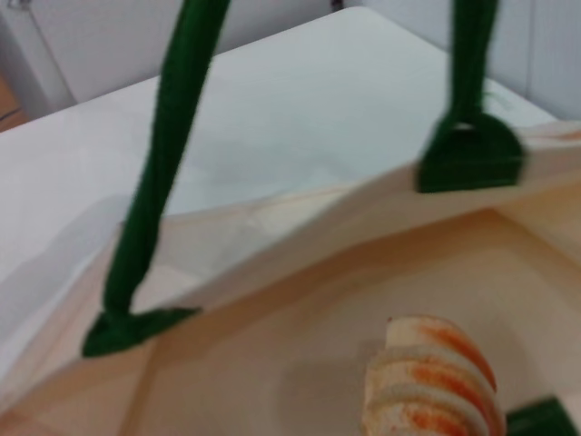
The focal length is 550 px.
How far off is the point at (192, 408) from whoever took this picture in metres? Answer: Looks like 0.326 m.
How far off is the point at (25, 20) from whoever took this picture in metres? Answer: Looks like 0.630 m.
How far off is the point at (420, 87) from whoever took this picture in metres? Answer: Looks like 0.549 m.
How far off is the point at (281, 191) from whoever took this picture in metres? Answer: Looks like 0.470 m.
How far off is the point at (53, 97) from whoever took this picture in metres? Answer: Looks like 0.698 m.
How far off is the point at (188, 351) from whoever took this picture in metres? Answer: Looks like 0.359 m.
